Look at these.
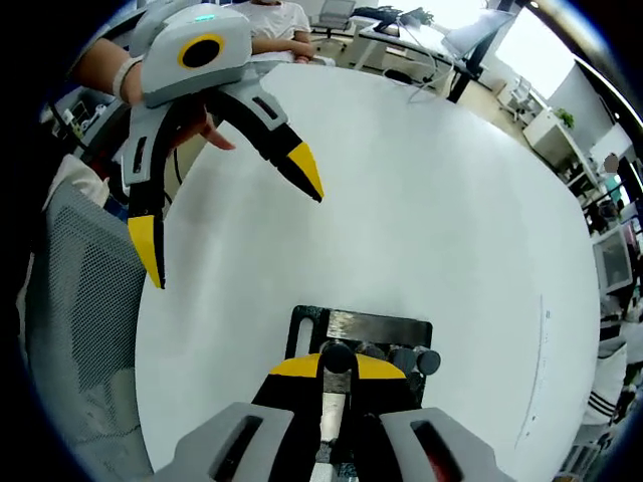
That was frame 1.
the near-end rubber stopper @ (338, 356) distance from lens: 116 mm
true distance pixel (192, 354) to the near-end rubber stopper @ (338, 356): 150 mm
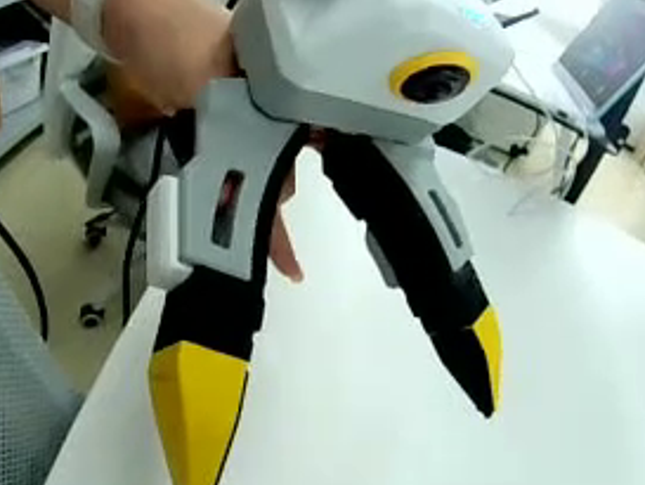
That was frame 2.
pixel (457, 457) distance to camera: 275 mm
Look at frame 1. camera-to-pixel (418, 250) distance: 218 mm
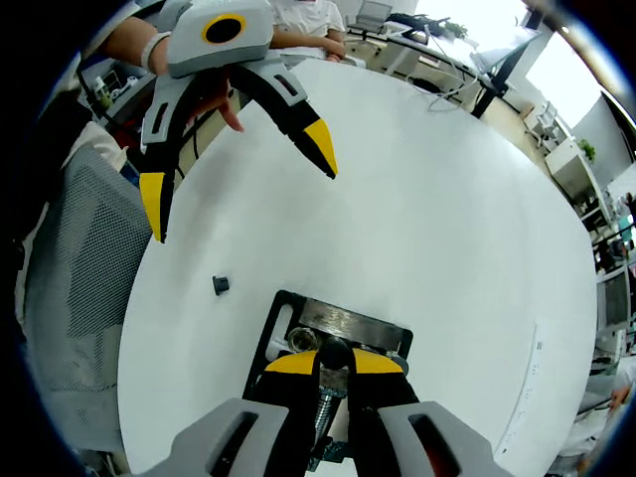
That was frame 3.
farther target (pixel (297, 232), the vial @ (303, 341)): pixel (297, 232)
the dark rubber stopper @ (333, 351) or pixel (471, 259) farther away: pixel (471, 259)
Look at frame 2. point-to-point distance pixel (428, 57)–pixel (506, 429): 257 mm
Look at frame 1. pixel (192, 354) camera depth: 158 mm
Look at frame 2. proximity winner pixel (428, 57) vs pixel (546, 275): pixel (428, 57)
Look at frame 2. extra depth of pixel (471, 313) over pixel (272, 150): 41 mm
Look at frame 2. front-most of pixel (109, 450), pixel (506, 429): pixel (109, 450)
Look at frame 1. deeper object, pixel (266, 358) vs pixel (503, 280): pixel (503, 280)
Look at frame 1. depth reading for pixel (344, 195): 230 mm
